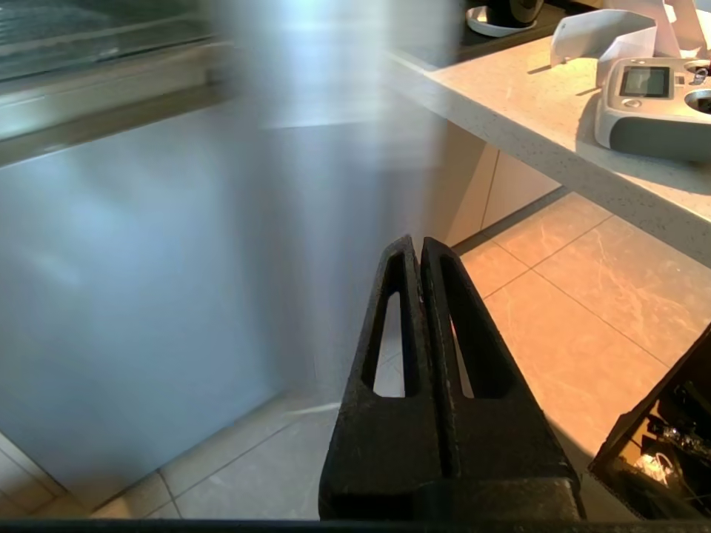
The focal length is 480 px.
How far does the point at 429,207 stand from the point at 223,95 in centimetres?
70.1

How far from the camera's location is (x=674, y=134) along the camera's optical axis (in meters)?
0.436

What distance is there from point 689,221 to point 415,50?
1.343 ft

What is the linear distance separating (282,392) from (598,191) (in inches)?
36.61

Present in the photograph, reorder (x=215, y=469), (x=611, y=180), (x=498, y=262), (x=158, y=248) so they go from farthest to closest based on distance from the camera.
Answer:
(x=498, y=262) → (x=215, y=469) → (x=158, y=248) → (x=611, y=180)

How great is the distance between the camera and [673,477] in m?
1.009

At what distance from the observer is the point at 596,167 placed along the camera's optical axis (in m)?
0.465

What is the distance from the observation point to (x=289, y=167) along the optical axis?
2.664ft

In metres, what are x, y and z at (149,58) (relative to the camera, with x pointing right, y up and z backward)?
(-0.278, 0.281, -0.661)

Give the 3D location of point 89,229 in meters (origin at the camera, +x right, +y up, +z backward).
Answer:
(-0.359, 0.050, -0.667)

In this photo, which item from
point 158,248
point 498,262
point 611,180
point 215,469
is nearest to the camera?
point 611,180

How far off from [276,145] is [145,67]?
20.7 cm

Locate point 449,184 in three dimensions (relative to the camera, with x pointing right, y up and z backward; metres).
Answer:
(0.246, 0.218, -1.264)

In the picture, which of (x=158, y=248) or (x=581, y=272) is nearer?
(x=158, y=248)

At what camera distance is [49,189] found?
0.608 m

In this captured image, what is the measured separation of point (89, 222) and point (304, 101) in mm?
353

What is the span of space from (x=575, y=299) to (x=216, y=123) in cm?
116.0

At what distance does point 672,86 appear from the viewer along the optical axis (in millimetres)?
470

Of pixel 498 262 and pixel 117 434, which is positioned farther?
pixel 498 262

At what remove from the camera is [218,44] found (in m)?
0.700

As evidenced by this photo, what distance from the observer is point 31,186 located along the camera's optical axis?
59.4cm

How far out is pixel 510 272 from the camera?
1.503 m

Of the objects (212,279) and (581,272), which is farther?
(581,272)
